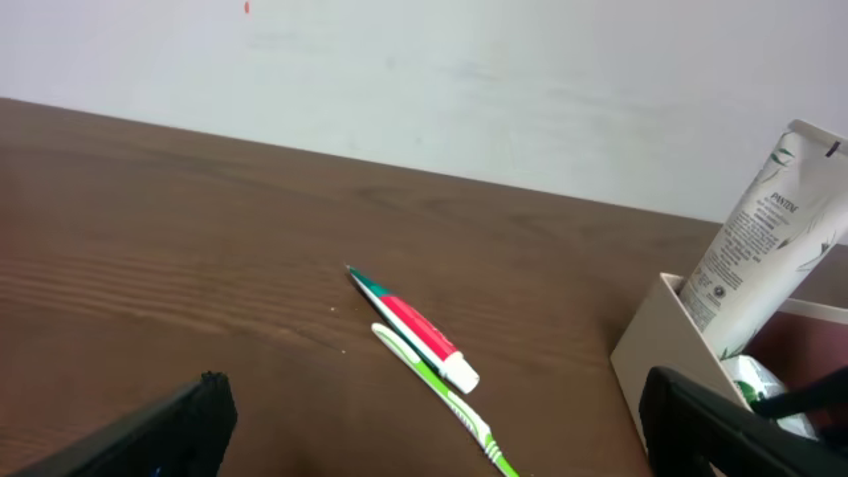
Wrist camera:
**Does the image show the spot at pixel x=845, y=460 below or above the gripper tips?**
below

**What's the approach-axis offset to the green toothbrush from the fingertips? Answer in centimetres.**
12.2 centimetres

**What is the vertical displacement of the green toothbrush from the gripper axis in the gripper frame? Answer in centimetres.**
down by 15.7 centimetres

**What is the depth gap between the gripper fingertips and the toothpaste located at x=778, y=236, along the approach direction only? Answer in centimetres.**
15.4 centimetres

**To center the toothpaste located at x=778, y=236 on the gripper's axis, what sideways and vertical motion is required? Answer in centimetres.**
right by 20.6 centimetres; down by 3.6 centimetres

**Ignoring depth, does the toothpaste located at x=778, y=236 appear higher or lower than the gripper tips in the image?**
higher

